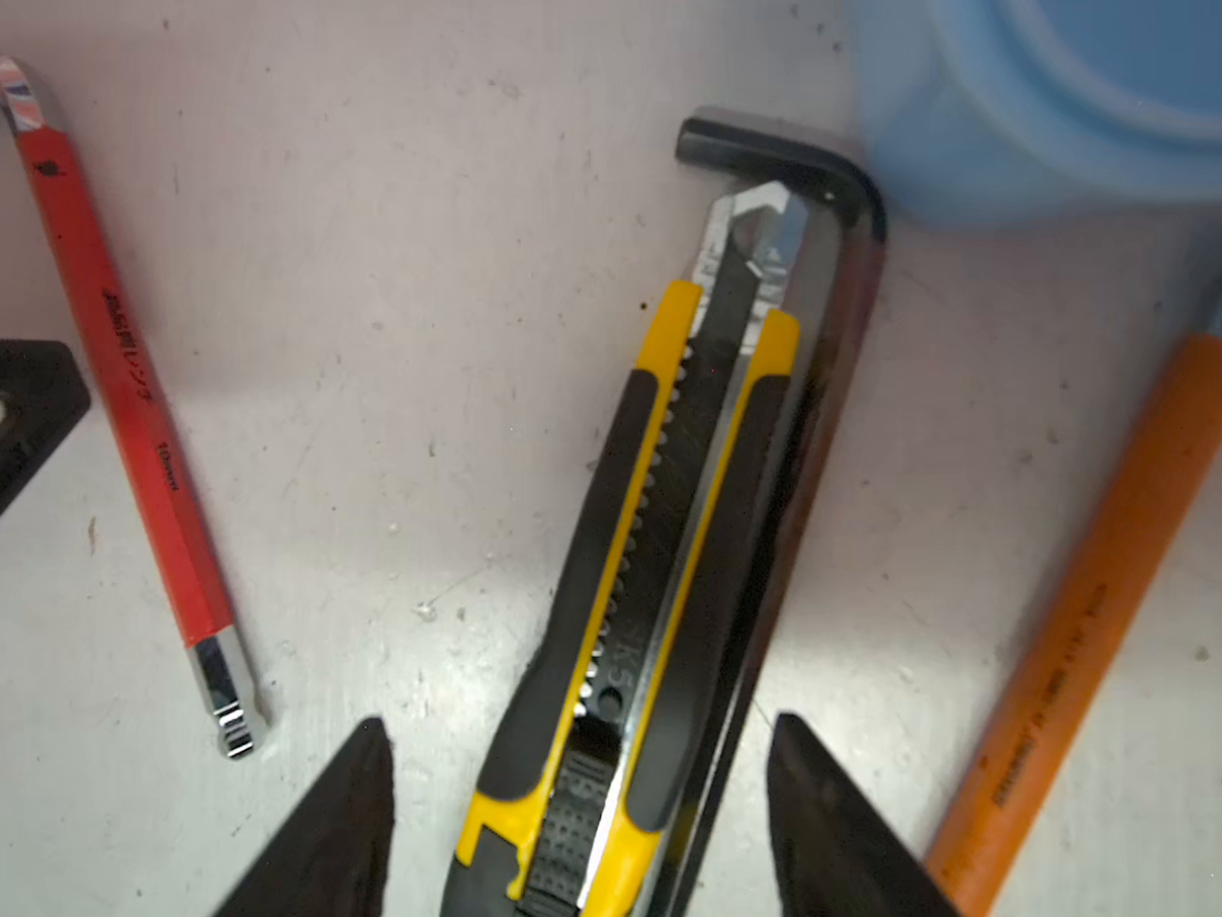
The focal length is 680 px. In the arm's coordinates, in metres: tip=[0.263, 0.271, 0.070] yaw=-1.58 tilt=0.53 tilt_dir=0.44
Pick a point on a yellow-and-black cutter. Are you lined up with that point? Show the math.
Yellow-and-black cutter: at (582, 775)
Where the gripper would land: (613, 637)
Gap right in the picture ≈ -0.005 m
Gap up in the picture ≈ -0.024 m
Picture right, in the arm's axes = (cos(yaw), sin(yaw)) = (cos(-1.58), sin(-1.58)) = (-0.009, -1.000)
Picture up, in the arm's axes = (-sin(yaw), cos(yaw)) = (1.000, -0.009)
Move = gap right × picture right + gap up × picture up = -0.005 × (-0.009, -1.000) + (-0.024) × (1.000, -0.009) = (-0.024, 0.005) m
Goal = tip + move = (0.263, 0.271) + (-0.024, 0.005) = (0.239, 0.276) m
Length of the move = √((-0.024)² + 0.005²) = 0.025 m
Lined up (within 0.02 m)? 0.025 ≥ 0.02, so no
